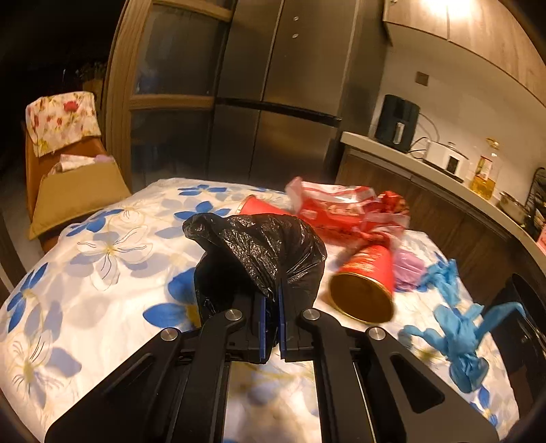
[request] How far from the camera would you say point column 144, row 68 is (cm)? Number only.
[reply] 66.8
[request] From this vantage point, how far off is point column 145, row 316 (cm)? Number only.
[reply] 14.9
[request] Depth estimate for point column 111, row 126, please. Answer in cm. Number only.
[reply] 67.8
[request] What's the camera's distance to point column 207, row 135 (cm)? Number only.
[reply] 118.5
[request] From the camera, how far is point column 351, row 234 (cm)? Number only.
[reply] 28.2
